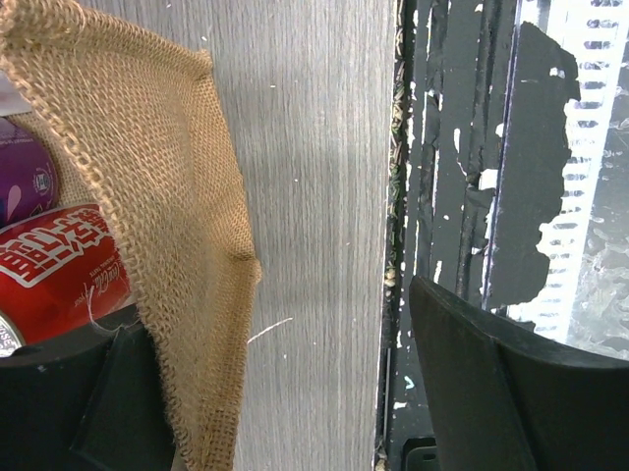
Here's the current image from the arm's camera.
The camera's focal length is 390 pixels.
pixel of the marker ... Not found.
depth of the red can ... 15.5 centimeters.
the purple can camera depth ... 18.9 centimeters.
